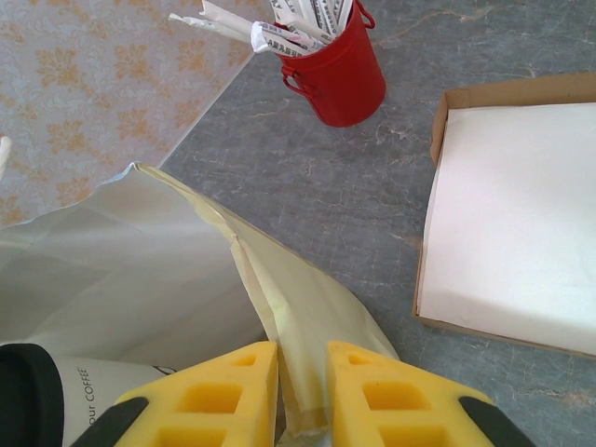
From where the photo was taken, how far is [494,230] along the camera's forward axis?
0.292 metres

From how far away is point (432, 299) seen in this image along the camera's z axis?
0.290 meters

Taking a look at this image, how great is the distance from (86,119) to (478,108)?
51.5cm

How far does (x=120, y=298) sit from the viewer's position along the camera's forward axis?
23.7 cm

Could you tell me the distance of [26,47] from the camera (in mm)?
440

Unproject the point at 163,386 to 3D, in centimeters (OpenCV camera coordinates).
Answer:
(-2.6, 3.1, 6.8)

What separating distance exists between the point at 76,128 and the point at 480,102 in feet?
1.732

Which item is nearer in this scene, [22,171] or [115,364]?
[115,364]

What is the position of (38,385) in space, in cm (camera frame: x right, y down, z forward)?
(-11.0, 6.9, 15.1)

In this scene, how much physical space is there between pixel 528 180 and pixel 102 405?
12.96 inches

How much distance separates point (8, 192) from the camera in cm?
50.6

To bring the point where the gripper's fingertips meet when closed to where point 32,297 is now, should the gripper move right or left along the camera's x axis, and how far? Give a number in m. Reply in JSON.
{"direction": "left", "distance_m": 0.157}

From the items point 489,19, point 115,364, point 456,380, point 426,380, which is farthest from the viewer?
point 489,19

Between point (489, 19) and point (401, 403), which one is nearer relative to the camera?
point (401, 403)

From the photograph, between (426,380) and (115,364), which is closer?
(426,380)

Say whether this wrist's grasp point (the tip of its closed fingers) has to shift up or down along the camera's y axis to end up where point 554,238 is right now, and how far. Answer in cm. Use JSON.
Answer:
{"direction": "up", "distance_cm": 2.1}

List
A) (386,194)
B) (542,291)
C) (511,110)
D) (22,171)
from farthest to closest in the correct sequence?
(22,171)
(386,194)
(511,110)
(542,291)

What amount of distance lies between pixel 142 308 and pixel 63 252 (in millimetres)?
68

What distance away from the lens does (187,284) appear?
25.3 centimetres

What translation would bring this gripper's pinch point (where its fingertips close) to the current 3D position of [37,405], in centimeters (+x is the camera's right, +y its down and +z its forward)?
(-10.9, 4.1, 5.5)

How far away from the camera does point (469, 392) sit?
65 millimetres

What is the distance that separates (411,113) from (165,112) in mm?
403

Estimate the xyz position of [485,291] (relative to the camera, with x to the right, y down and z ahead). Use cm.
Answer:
(14.1, 5.4, 27.8)

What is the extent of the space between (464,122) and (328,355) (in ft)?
1.043

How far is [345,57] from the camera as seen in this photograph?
35.2cm

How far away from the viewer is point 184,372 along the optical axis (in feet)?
0.238

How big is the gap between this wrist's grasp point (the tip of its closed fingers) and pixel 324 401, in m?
0.013
